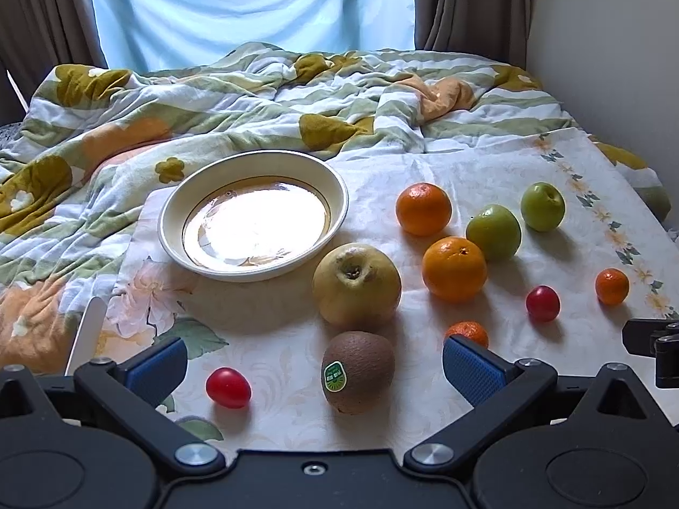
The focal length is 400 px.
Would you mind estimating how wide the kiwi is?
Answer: 4.9 centimetres
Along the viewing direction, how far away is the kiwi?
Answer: 25.1 centimetres
